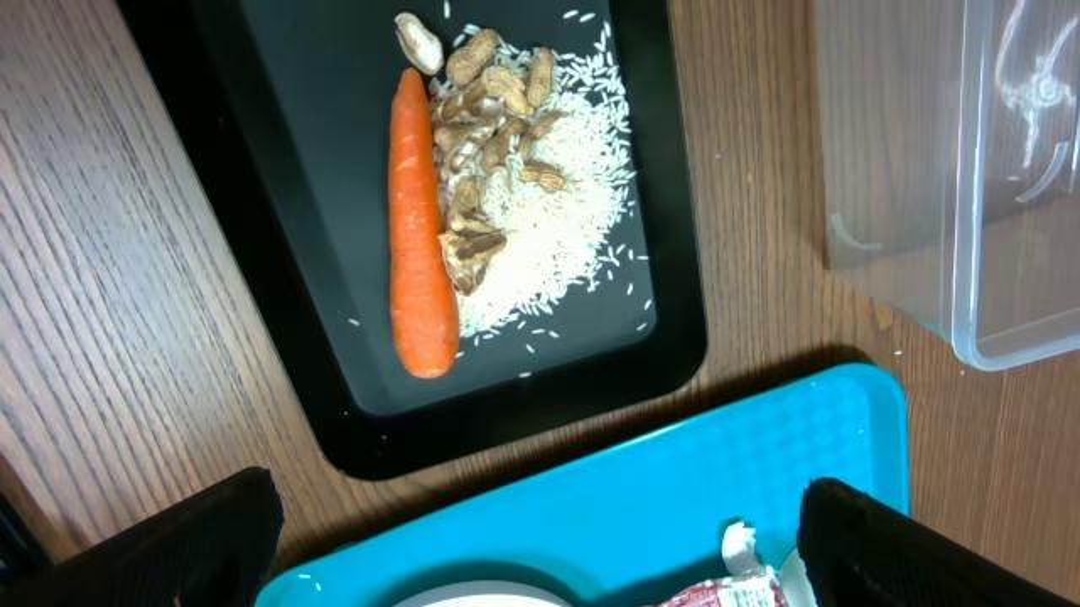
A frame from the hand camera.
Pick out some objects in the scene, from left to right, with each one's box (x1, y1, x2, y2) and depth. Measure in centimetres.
1. black baking tray: [120, 0, 707, 479], 22.9 cm
2. blue plastic tray: [256, 364, 910, 607], 34.9 cm
3. orange carrot: [388, 67, 459, 379], 24.1 cm
4. dried mushroom: [395, 12, 444, 76], 22.4 cm
5. dried mushroom: [434, 125, 474, 155], 23.3 cm
6. dried mushroom: [439, 79, 503, 121], 23.2 cm
7. dried mushroom: [439, 233, 479, 297], 24.1 cm
8. dried mushroom: [442, 121, 496, 180], 23.3 cm
9. dried mushroom: [446, 29, 501, 88], 22.6 cm
10. dried mushroom: [449, 177, 481, 216], 23.7 cm
11. dried mushroom: [456, 233, 506, 265], 23.8 cm
12. white rice pile: [457, 29, 634, 337], 26.4 cm
13. dried mushroom: [481, 118, 525, 172], 23.5 cm
14. dried mushroom: [518, 111, 565, 160], 24.3 cm
15. dried mushroom: [520, 162, 565, 192], 24.5 cm
16. peanut: [526, 47, 555, 108], 23.6 cm
17. clear plastic container: [817, 0, 1080, 371], 19.4 cm

